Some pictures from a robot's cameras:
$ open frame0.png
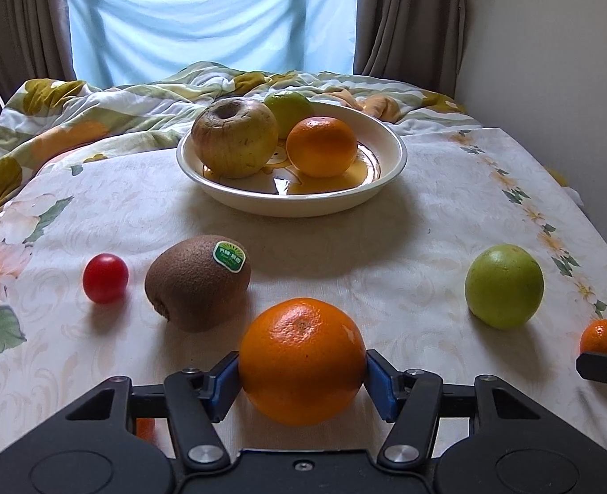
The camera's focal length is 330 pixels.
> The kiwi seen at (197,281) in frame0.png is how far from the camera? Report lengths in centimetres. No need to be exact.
Approx. 16 centimetres.
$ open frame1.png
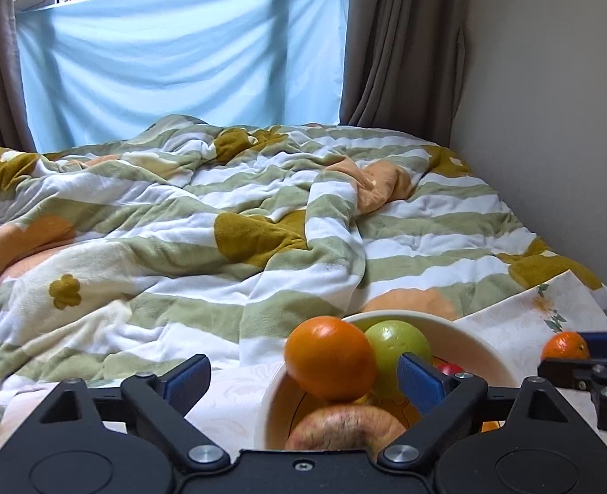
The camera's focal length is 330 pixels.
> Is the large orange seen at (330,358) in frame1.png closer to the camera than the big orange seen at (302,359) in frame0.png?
No.
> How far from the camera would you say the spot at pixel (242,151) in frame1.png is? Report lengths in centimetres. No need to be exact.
Approx. 92 centimetres.
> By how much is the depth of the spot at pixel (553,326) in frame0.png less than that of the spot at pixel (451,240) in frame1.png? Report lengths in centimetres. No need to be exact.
48 centimetres.
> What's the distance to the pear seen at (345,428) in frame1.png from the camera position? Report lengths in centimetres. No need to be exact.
Approx. 14 centimetres.
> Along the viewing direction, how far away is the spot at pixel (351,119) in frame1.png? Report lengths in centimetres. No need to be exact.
Approx. 124 centimetres.
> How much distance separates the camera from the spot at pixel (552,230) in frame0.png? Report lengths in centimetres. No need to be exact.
Approx. 26 centimetres.
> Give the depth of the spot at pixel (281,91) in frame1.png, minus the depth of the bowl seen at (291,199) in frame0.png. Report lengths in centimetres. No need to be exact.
103 centimetres.
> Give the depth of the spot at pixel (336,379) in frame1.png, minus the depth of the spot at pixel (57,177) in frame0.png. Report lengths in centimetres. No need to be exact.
-14 centimetres.
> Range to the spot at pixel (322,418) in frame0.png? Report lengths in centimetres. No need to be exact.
Approx. 12 centimetres.
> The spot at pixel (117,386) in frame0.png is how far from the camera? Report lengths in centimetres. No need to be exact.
Approx. 8 centimetres.
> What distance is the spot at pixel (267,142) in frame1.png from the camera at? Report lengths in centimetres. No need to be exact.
Approx. 90 centimetres.
